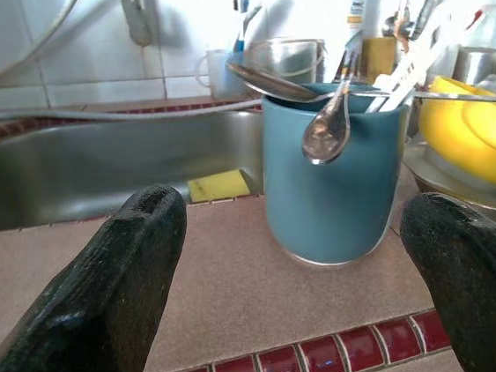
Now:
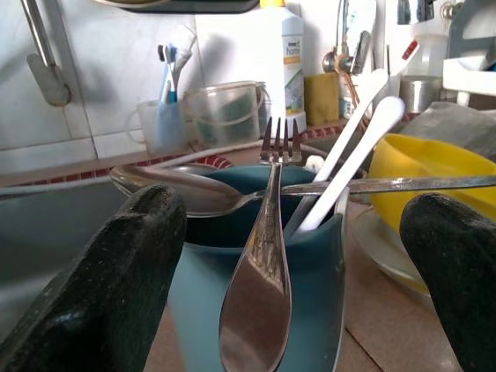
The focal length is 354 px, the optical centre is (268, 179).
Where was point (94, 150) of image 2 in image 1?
[164, 90]
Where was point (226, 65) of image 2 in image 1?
[288, 22]
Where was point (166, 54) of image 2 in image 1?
[240, 4]
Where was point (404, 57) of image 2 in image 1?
[466, 27]
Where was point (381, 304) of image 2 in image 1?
hidden
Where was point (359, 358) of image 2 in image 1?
[398, 244]
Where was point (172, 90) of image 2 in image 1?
[240, 39]
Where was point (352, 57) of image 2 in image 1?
[413, 22]
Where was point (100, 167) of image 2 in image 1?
[170, 105]
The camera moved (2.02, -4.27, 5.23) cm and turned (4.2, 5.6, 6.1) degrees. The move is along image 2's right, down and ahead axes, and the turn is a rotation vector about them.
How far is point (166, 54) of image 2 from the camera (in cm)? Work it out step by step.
In image 1: (240, 4)
Lens distortion: small
Without the rotation = (240, 4) rotated by (-4.2, -5.6, -6.1) degrees = (189, 39)
Shift in x = 189 - 166 = 23 px
Pixels from centre = 189 - 268 = -79 px
Depth = (focal length * move right - pixels from centre * move ahead) / shift = (354 * 2.02 - (-79) * 5.23) / 23 = (715.08 - (-413.17)) / 23 = 1128.25 / 23 = 49.1 cm
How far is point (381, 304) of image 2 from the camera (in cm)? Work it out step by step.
In image 1: hidden, so can't triangulate
Estimated depth ≈ 22.2 cm
